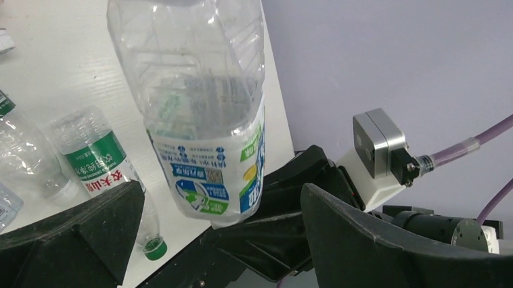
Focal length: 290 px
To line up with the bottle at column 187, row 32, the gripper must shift left.
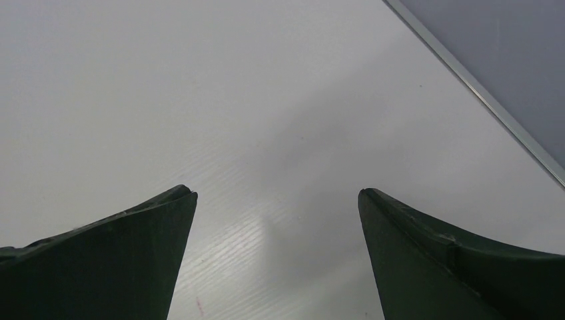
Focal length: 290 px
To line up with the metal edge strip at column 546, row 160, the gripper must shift right.
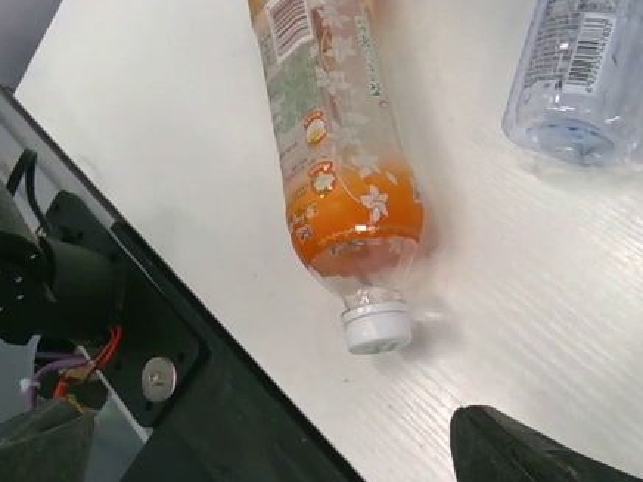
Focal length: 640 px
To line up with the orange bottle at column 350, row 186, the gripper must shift right.
